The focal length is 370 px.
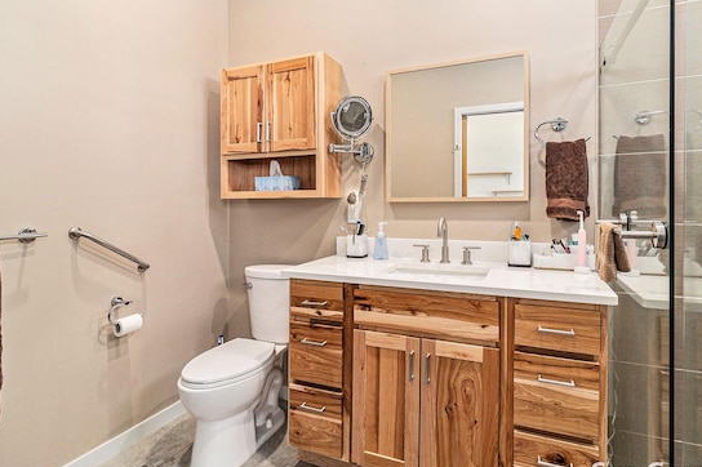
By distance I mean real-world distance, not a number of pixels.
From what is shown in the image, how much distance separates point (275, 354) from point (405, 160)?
120cm

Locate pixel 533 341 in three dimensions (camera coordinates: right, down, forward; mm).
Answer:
(601, 353, 1211)

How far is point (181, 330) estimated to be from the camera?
2177mm

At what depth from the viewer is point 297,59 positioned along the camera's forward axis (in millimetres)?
1949

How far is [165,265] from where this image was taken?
207cm

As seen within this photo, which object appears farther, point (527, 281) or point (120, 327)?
point (120, 327)

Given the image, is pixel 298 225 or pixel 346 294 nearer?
pixel 346 294

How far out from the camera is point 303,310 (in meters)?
1.61

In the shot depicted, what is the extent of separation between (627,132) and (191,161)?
6.96 feet

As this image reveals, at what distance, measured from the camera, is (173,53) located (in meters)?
2.04

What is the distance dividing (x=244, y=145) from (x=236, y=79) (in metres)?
0.38

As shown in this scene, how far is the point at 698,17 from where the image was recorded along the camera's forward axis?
83 cm

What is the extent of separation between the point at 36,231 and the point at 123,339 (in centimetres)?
64

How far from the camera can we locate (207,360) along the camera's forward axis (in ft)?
5.85

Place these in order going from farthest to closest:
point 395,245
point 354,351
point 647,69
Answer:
point 395,245 > point 354,351 > point 647,69

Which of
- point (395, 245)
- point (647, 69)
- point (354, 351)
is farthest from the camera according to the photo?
point (395, 245)

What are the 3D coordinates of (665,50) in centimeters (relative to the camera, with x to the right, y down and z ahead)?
(89, -52, 100)

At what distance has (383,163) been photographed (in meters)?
2.02

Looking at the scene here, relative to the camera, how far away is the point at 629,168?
4.24ft

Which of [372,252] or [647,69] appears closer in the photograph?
[647,69]

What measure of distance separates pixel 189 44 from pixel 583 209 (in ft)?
7.32

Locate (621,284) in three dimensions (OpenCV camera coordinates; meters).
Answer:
(1.01, 0.19, 1.35)

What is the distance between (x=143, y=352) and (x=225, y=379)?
2.07ft
